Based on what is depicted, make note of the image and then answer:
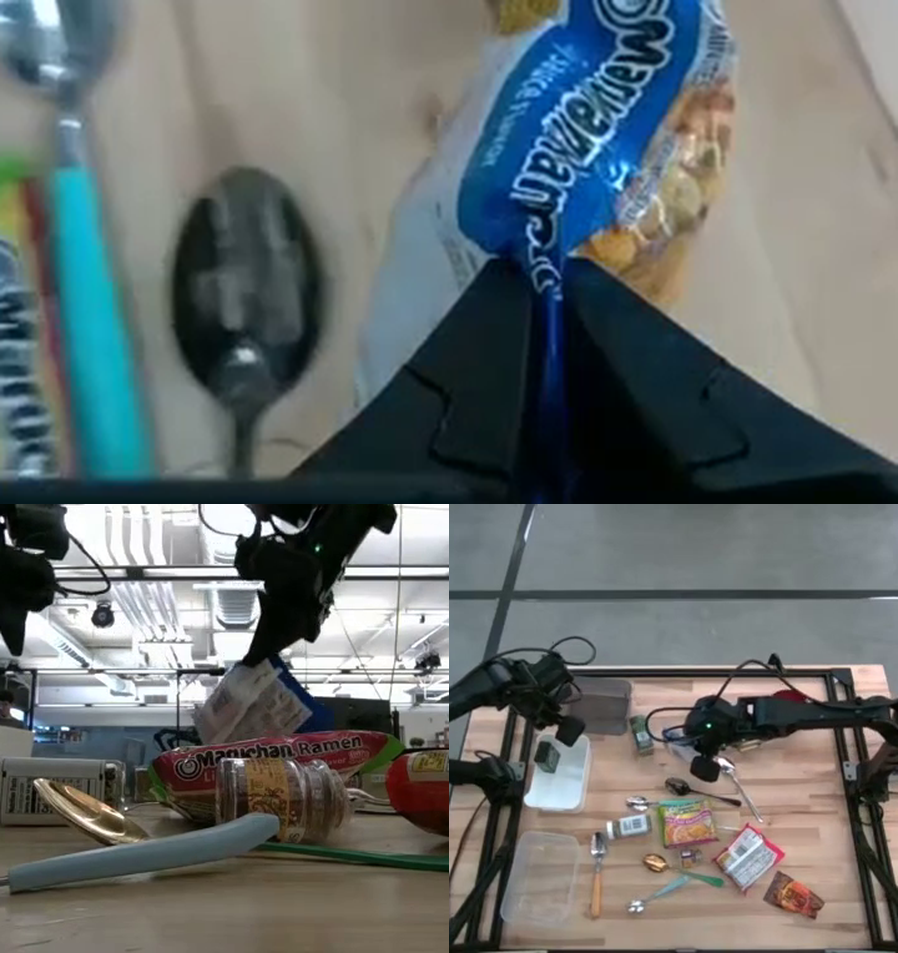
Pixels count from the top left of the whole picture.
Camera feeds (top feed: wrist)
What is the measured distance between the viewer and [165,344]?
25.6 cm

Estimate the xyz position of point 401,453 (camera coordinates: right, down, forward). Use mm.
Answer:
(-3, 14, 63)

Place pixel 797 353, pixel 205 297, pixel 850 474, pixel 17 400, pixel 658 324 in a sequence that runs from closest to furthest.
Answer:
pixel 850 474 → pixel 658 324 → pixel 17 400 → pixel 205 297 → pixel 797 353

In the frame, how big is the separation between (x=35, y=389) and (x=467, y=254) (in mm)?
158

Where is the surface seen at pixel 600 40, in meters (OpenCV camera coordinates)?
(0.021, -0.029, 0.114)

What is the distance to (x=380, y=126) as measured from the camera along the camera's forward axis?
26.8cm

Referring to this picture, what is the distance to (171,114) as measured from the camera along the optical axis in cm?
26.7

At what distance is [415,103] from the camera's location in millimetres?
269

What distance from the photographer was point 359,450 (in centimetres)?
6.4

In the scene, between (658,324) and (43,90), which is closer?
(658,324)

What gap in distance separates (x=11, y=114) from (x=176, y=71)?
2.03 inches

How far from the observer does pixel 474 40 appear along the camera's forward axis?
273 millimetres

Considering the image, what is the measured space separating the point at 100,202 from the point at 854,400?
0.773ft

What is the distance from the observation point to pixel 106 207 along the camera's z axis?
26.1cm

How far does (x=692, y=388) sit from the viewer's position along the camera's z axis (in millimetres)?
72

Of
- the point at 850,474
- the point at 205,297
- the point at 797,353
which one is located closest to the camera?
the point at 850,474

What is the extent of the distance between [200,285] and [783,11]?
206 millimetres

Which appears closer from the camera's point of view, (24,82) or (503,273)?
(503,273)

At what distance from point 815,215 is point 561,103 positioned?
18.8 cm

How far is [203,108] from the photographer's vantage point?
0.27 metres

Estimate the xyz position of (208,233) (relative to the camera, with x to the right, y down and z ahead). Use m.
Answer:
(-0.066, -0.006, 0.238)

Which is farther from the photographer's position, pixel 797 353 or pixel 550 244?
pixel 797 353

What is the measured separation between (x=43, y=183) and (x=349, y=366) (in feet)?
0.35
